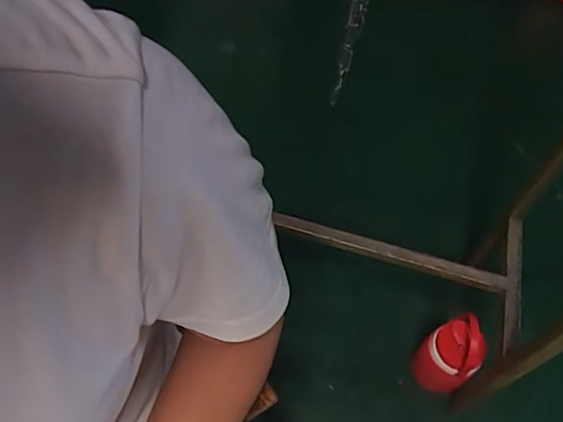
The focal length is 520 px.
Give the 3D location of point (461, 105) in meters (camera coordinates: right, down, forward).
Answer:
(0.701, -0.412, 2.012)

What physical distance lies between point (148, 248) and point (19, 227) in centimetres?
4.9

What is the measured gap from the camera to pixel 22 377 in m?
0.207

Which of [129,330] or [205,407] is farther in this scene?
[205,407]

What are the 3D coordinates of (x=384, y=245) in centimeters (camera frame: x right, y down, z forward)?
(21.7, 7.4, 109.0)

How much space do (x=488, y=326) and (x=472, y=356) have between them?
154 millimetres

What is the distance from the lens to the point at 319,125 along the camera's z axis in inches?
92.85

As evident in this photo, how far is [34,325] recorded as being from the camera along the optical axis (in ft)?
0.650

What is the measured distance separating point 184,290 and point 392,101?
2041 millimetres

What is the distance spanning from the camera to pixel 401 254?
42.56 inches

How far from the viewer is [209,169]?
194 mm

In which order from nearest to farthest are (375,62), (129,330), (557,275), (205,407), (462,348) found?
(129,330), (205,407), (462,348), (557,275), (375,62)

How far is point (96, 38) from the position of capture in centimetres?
16.8

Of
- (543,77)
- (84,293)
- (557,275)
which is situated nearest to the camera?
(84,293)

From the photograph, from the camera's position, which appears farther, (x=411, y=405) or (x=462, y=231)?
(x=462, y=231)

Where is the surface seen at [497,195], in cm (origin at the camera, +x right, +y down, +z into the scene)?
(86.4, -6.1, 206.6)

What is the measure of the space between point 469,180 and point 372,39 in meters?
0.689

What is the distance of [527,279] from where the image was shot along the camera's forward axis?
1.558 m

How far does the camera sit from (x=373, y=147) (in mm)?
2302

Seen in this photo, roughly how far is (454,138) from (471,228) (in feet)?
1.333

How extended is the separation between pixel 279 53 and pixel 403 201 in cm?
86.7

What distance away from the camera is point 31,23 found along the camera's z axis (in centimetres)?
16.4

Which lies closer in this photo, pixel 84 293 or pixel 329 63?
pixel 84 293
